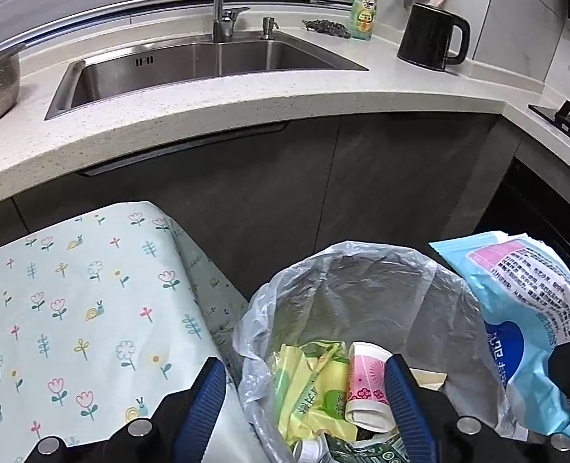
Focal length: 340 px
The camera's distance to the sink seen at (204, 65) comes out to 78.7 cm.
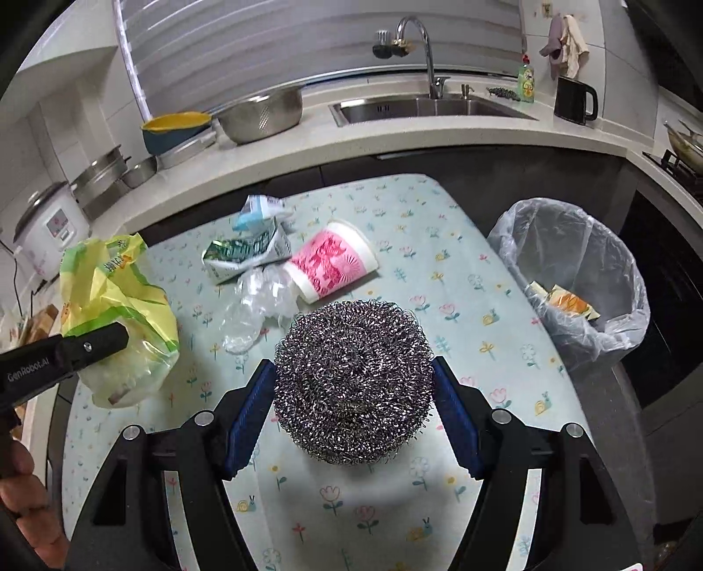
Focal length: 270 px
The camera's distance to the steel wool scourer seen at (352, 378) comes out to 10.6 cm.
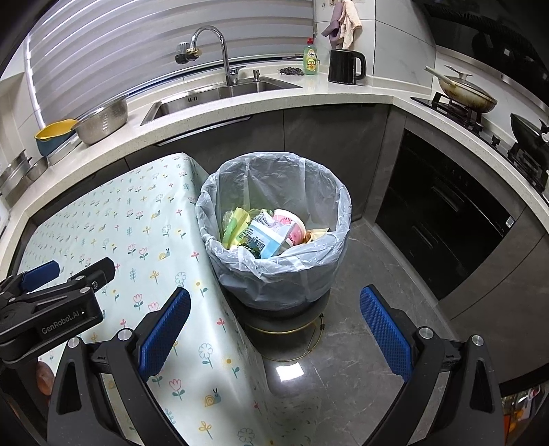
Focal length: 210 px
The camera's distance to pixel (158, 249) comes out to 27.4 cm.
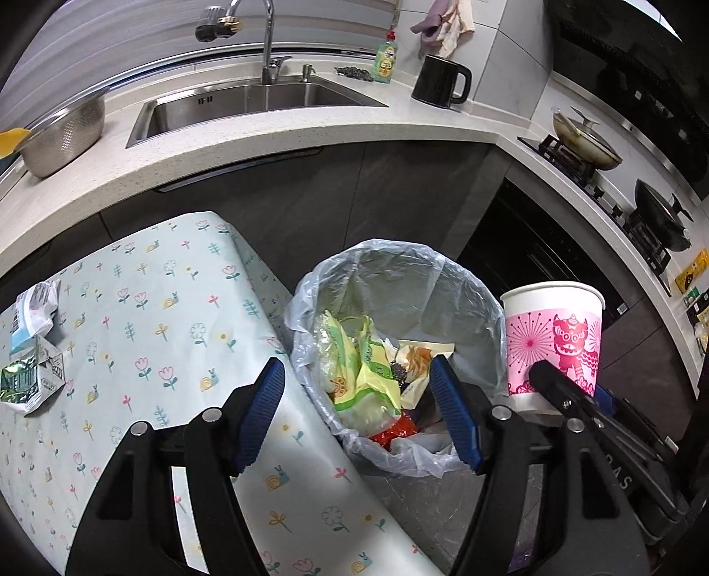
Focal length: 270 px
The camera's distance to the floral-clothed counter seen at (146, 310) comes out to 22.1 cm.
